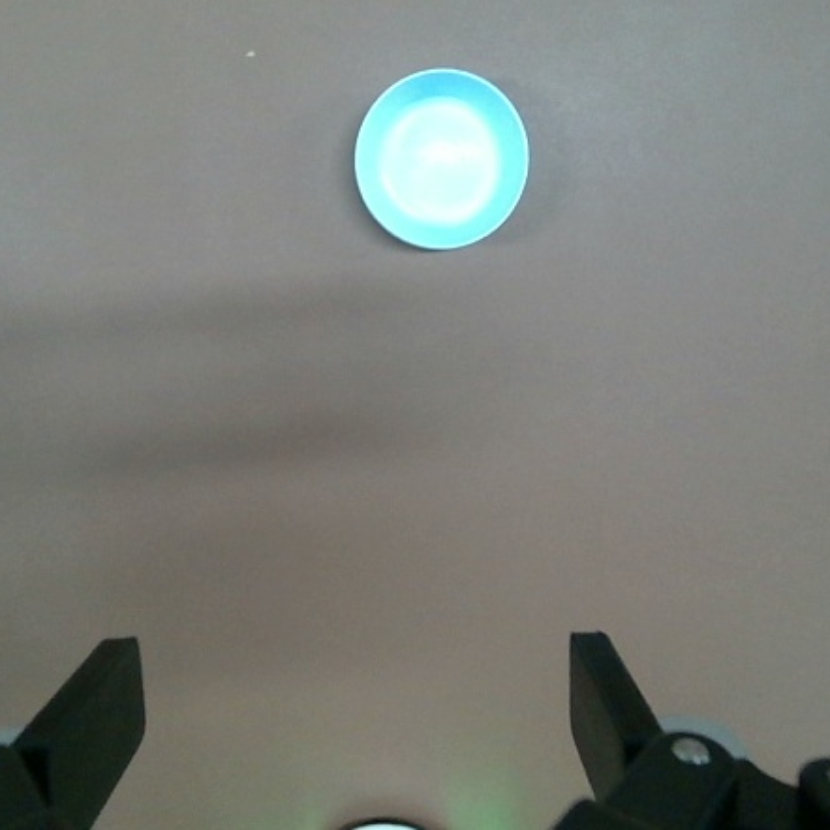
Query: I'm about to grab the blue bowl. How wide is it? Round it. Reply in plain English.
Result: 0.12 m wide.
